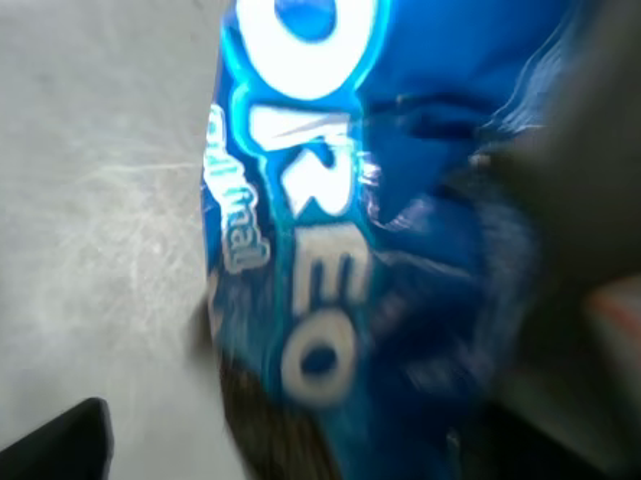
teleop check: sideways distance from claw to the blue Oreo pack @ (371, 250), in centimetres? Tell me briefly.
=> Just about 1.4 cm right.
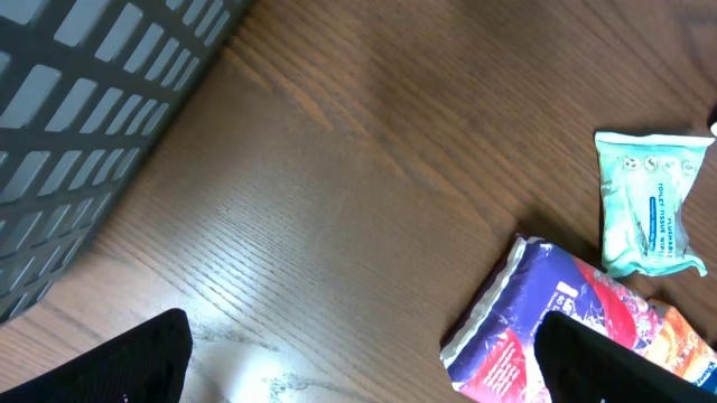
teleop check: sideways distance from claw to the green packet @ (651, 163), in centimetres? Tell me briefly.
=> Just about 23.5 cm right.
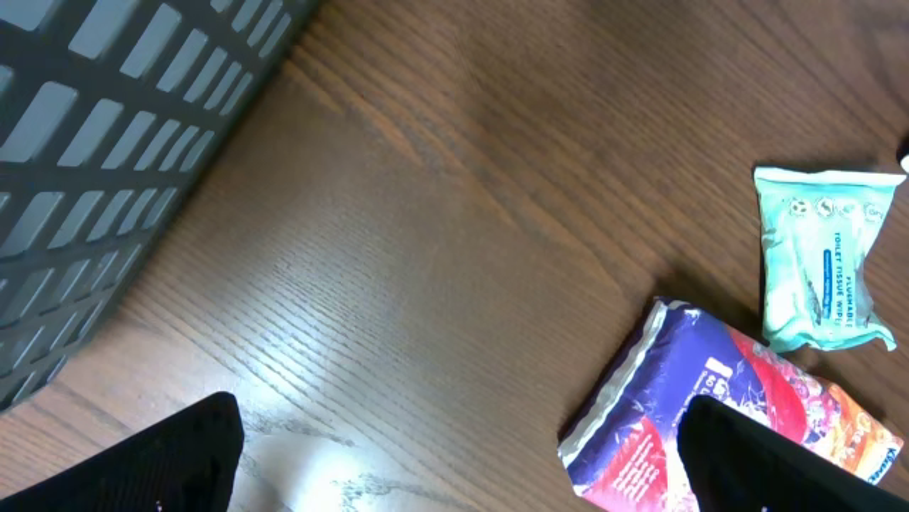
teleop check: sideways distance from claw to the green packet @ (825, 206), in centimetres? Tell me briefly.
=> Just about 23.5 cm right.
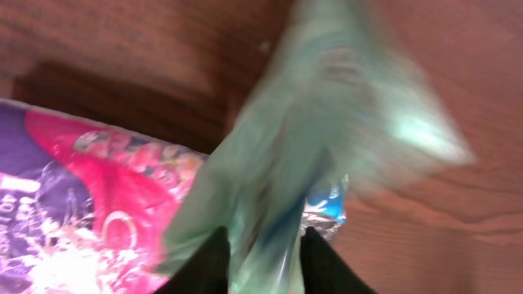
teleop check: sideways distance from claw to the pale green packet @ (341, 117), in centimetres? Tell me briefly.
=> Just about 6.0 cm right.
